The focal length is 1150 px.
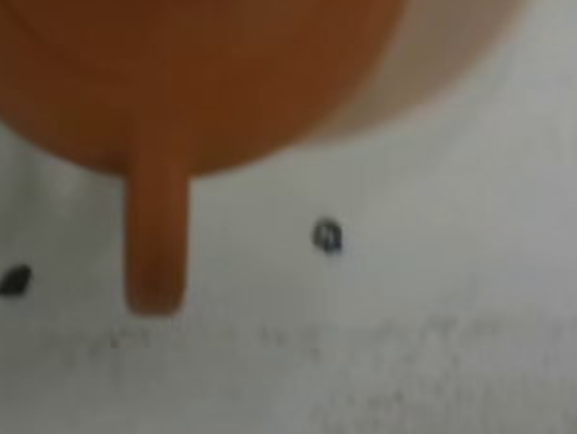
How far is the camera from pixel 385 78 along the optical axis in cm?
24.3

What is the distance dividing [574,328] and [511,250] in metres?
0.02

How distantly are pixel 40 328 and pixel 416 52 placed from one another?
10.4 centimetres

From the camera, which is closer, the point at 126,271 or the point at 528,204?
the point at 126,271

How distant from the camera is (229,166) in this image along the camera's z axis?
202mm

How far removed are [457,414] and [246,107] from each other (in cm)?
10.2

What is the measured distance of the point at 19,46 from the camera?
182mm

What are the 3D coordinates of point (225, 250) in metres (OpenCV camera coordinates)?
(-0.014, 0.007, 0.255)

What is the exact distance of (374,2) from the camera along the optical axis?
0.19 metres

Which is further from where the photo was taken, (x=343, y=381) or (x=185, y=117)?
(x=343, y=381)

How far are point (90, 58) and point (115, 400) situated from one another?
4.23 inches

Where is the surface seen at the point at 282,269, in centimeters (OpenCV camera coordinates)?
(-0.1, 1.2, 25.5)

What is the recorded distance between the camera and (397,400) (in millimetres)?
258

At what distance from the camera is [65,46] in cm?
17.9

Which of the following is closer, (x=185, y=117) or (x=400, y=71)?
(x=185, y=117)

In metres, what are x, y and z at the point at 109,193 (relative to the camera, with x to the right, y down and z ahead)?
(-0.040, -0.005, 0.255)

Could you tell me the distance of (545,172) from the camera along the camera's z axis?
0.813 feet

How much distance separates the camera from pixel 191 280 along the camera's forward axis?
10.11 inches

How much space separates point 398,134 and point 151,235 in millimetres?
79

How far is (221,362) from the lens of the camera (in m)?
0.26
